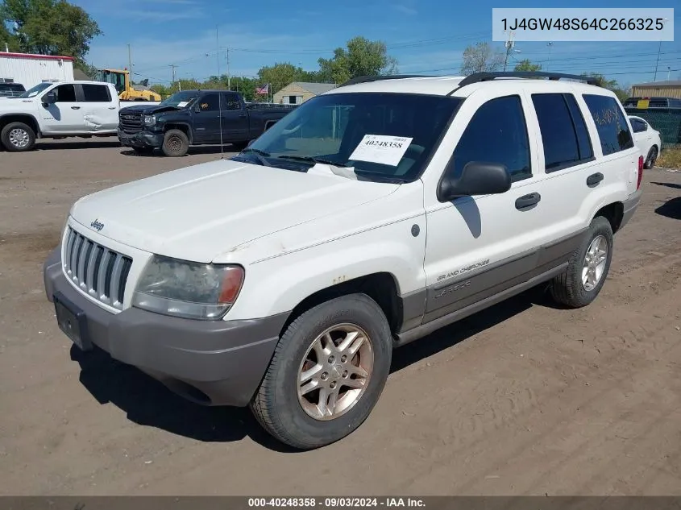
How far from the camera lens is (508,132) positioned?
3848mm

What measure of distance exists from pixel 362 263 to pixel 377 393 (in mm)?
838

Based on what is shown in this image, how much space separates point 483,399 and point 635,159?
10.0 feet

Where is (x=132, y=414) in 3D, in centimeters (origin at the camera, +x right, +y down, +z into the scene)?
(-121, 92, 329)

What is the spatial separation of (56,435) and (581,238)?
3.96 m

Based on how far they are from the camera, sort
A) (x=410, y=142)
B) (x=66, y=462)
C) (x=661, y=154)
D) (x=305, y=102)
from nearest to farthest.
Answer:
1. (x=66, y=462)
2. (x=410, y=142)
3. (x=305, y=102)
4. (x=661, y=154)

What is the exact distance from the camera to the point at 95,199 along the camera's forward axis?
3.41 meters

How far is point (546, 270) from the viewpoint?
4395 millimetres

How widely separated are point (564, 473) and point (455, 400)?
79 cm

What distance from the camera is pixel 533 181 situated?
3.94 meters

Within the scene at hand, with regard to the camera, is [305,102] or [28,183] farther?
[28,183]

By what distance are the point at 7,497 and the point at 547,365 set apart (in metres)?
3.33

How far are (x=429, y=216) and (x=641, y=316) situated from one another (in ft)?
9.24

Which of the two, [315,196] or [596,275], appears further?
[596,275]

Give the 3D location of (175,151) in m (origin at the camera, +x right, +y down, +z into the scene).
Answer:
(-4.89, -3.05, 16.83)

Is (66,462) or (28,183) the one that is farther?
(28,183)

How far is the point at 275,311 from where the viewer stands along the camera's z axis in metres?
2.58

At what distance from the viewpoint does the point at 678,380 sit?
3826 millimetres

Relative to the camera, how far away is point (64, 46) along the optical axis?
215 ft

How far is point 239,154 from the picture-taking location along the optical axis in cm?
437

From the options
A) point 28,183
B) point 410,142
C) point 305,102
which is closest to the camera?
point 410,142

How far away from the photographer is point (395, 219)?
10.0ft

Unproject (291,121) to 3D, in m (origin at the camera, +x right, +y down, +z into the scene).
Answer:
(-0.38, -1.04, 4.40)
